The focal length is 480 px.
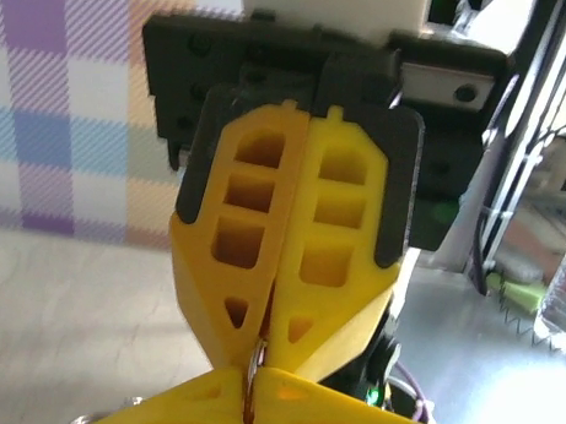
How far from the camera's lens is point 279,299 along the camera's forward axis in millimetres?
99

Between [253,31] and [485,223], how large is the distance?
2.248ft

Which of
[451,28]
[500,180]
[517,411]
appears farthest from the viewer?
[500,180]

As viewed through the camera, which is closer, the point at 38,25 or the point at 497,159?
the point at 38,25

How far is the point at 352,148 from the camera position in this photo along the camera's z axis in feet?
0.369

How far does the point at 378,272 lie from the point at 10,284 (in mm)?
615

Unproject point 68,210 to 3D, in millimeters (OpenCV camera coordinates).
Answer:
(-354, -3, 768)

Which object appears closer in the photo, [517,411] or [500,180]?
[517,411]

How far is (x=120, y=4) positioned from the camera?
62.7 centimetres

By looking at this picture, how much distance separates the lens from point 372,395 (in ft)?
1.661

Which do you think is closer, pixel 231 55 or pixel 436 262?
pixel 231 55

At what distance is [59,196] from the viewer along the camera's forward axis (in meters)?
0.758

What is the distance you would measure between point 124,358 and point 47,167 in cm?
37.4

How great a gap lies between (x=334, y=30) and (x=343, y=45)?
1.1 cm

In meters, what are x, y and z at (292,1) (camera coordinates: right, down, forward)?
(0.003, -0.058, 0.132)

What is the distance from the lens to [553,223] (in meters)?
1.037

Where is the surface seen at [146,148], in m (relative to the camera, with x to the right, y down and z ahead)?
(-0.208, -0.096, 0.721)

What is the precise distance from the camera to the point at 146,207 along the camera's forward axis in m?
0.766

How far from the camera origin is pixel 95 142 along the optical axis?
28.20 inches

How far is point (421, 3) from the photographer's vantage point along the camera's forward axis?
0.413 feet

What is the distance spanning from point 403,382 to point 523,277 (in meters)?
0.314

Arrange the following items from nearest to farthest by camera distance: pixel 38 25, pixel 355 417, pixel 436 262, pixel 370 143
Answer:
pixel 355 417 → pixel 370 143 → pixel 38 25 → pixel 436 262

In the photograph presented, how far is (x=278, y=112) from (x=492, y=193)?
2.231 ft
